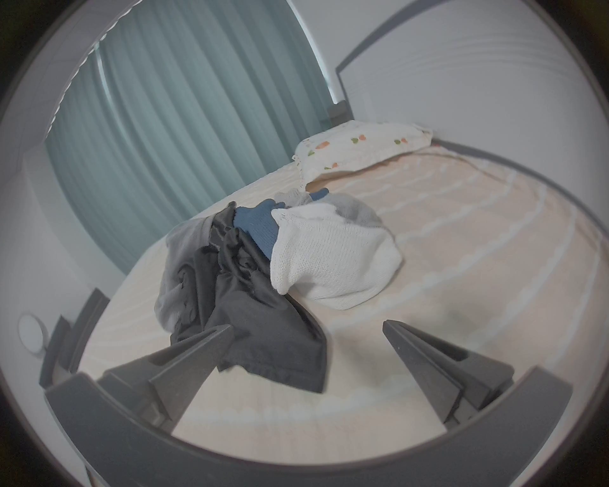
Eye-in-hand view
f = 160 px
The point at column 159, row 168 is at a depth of 106 centimeters.
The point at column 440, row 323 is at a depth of 11 centimeters.
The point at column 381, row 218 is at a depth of 25 centimeters.
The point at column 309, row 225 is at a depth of 18 centimeters.
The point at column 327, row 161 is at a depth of 43 centimeters.
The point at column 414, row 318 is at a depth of 13 centimeters.
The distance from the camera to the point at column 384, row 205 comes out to 28 centimeters.
